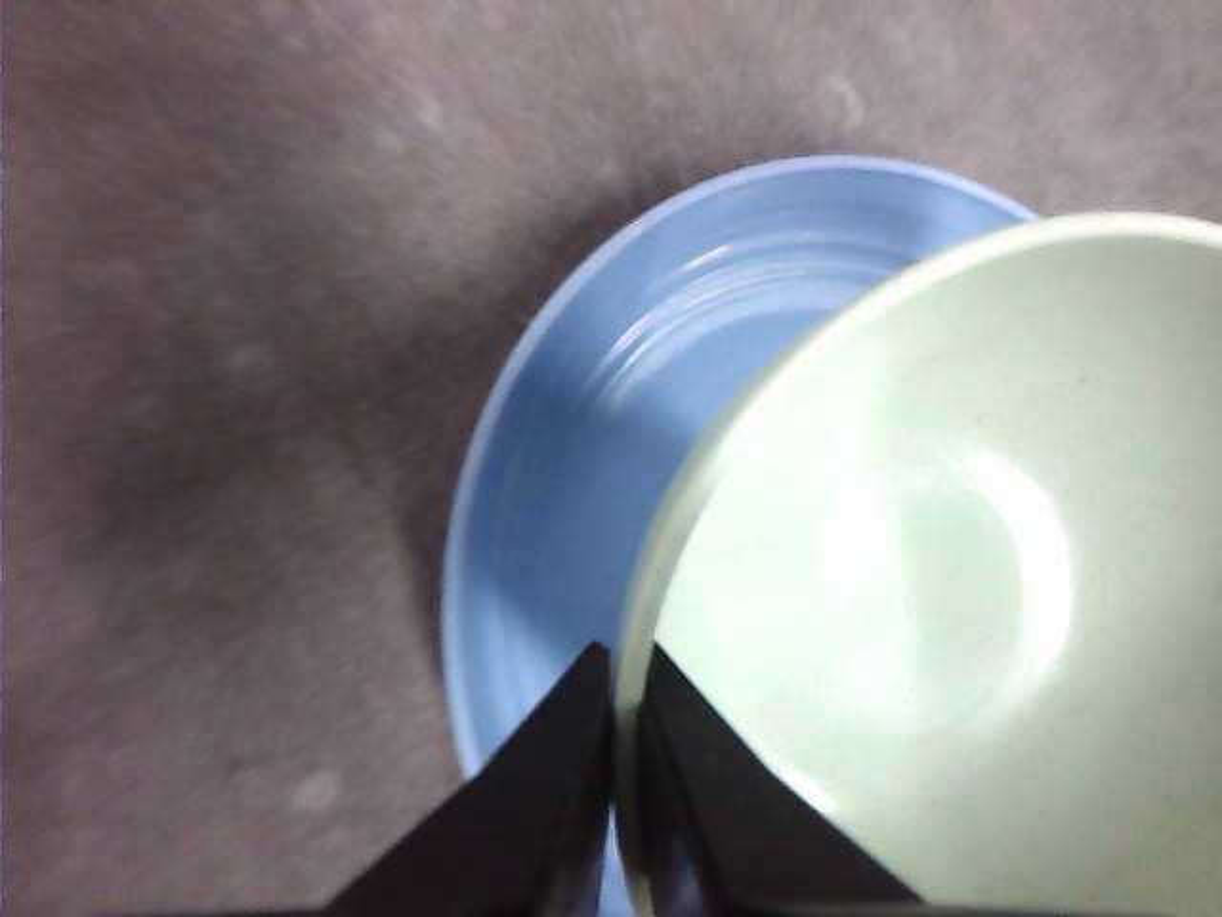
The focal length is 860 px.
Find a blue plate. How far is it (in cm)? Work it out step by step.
Pixel: (690, 300)
Endpoints: (443, 614), (884, 159)
Apparent size = sqrt((884 - 443)**2 + (614 - 159)**2) = 634 px
Physical size ~ 14.4 cm
Depth = focal length * physical size / apparent size = 860 * 14.4 / 634 = 19.5 cm
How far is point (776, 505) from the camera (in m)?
0.148
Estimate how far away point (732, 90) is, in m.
0.227
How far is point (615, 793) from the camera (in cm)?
10.3
